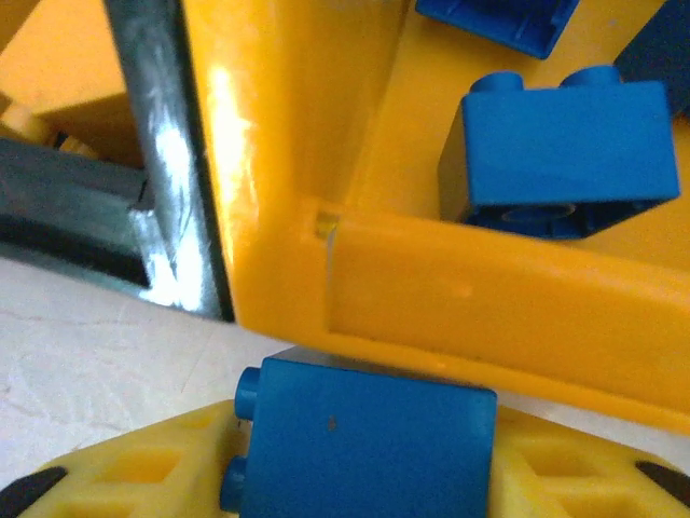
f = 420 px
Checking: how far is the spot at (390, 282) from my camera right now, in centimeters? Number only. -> 5.8
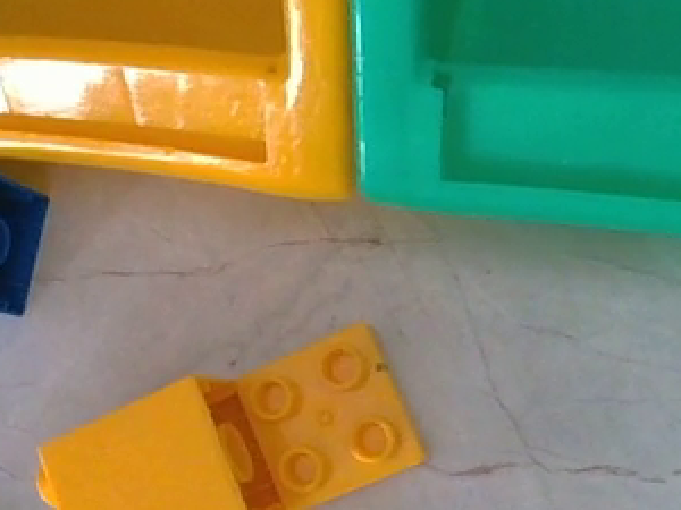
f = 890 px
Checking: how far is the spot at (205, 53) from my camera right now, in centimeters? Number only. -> 16.7
